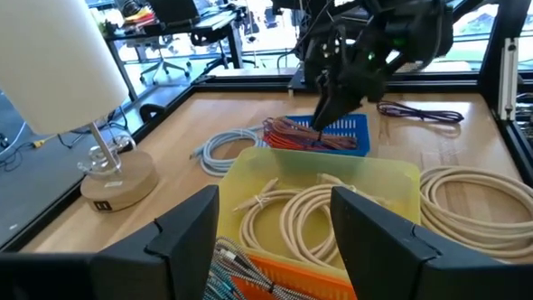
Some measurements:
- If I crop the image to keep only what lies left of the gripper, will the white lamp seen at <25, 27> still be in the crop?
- yes
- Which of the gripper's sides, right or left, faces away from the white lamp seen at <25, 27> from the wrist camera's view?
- right
